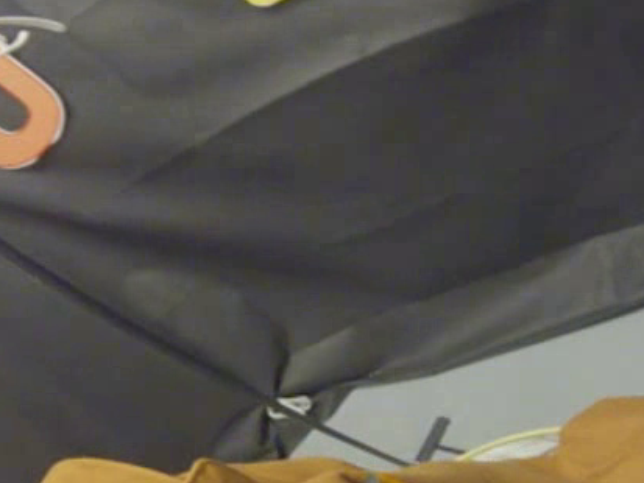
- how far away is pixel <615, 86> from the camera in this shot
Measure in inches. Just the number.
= 29.2
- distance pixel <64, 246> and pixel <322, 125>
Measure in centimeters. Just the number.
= 84.2
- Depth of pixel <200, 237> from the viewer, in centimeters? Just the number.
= 124.8
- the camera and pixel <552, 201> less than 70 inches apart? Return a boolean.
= true
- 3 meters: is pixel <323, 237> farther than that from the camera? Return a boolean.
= false
